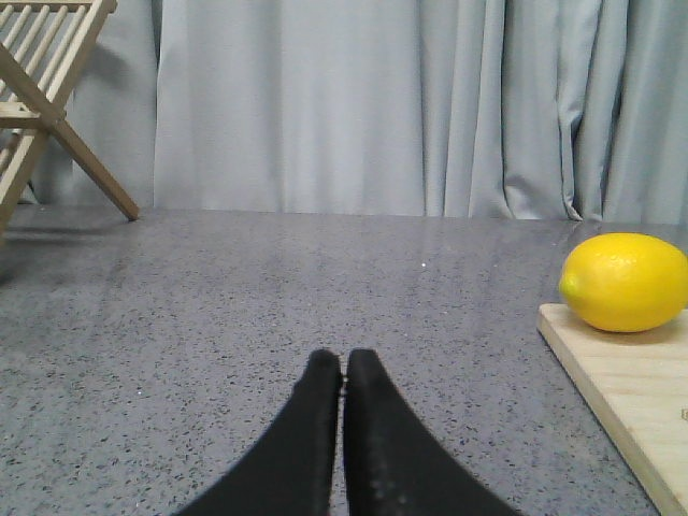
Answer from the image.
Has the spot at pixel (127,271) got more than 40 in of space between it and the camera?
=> no
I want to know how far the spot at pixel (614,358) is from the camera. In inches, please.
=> 12.6 in
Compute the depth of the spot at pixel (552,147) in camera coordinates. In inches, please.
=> 26.3 in
